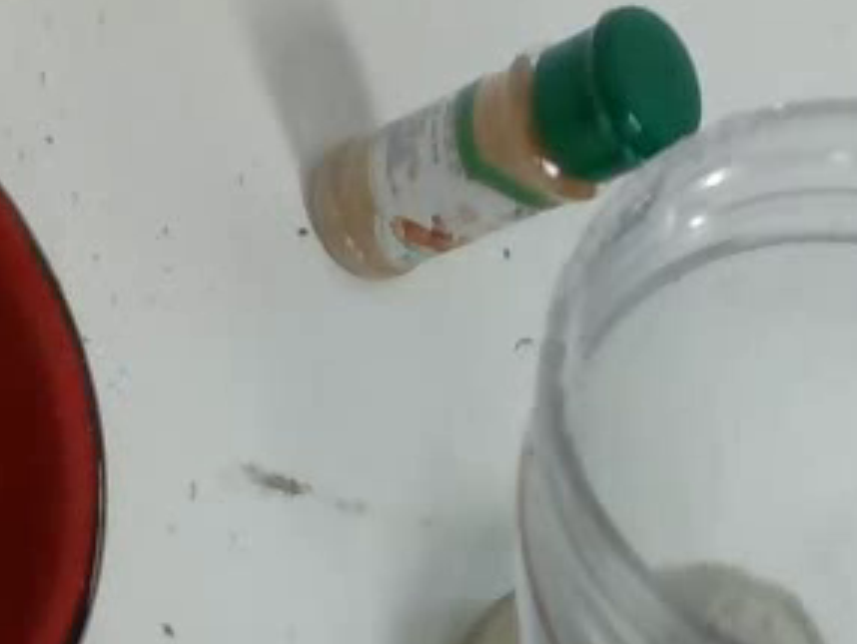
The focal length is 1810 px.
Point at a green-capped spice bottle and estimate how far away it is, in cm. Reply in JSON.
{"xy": [525, 145], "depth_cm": 41.7}
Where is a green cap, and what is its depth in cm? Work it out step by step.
Position in the image: (618, 94)
Opposite edges: (541, 137), (685, 51)
Size in the image = sqrt((685 - 541)^2 + (137 - 51)^2) = 168 px
Actual size ≈ 3.9 cm
Distance = focal length * actual size / size in the image = 1810 * 3.9 / 168 = 42.0 cm
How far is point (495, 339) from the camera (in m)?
0.507
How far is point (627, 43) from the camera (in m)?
0.404
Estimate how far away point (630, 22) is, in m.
0.406
